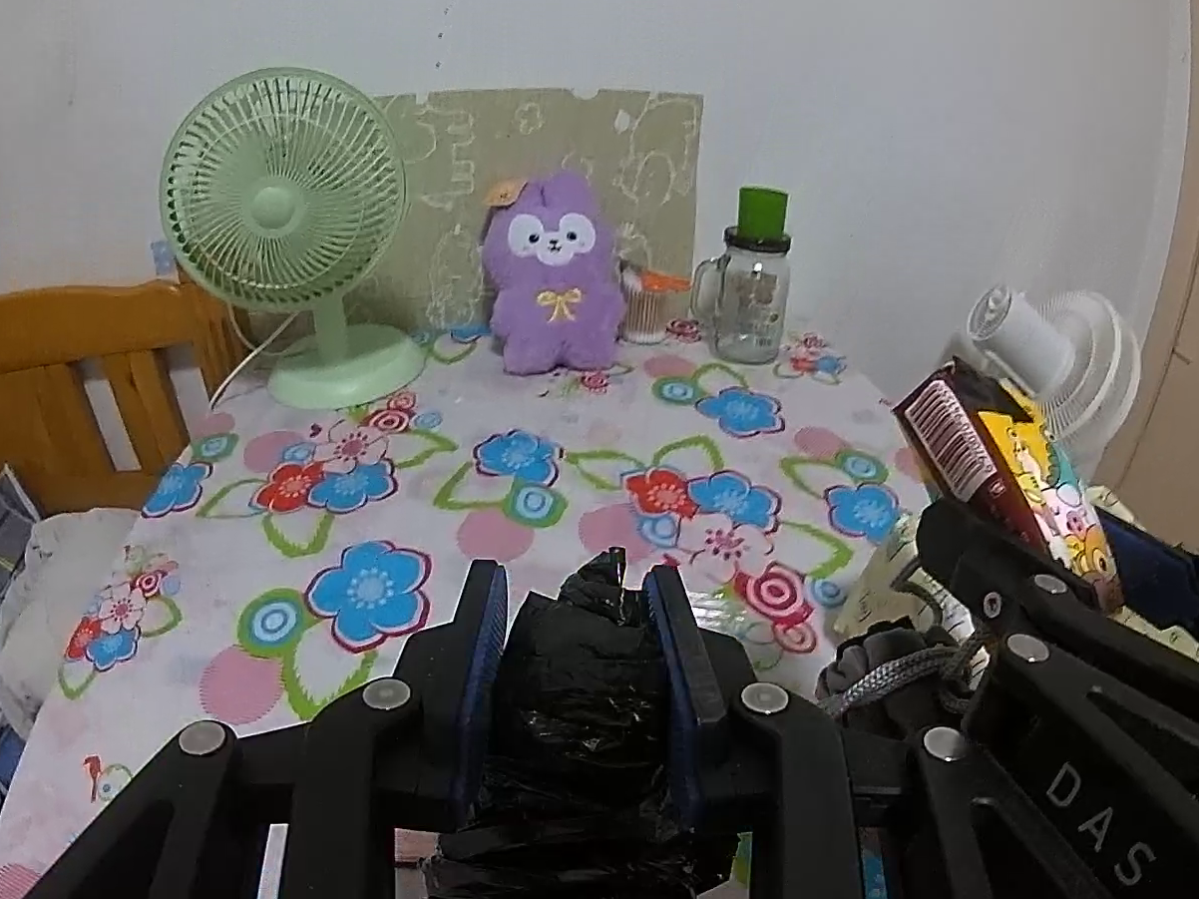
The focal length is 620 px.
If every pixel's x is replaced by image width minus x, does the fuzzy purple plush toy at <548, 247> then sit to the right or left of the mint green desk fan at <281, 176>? Left.
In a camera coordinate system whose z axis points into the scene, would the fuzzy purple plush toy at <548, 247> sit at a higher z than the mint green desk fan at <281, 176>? Yes.
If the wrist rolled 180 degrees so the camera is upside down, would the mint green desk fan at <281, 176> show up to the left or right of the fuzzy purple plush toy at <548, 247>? Right.
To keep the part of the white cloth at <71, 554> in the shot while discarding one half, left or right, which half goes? Right.
